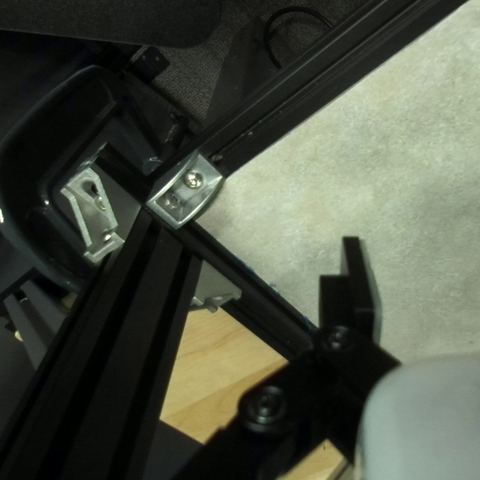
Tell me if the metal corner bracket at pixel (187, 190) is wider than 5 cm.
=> no
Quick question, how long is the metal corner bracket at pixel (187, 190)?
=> 3.5 cm
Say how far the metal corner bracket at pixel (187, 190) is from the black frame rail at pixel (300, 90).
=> 7.1 cm
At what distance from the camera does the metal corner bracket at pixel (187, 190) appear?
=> 22.7 cm
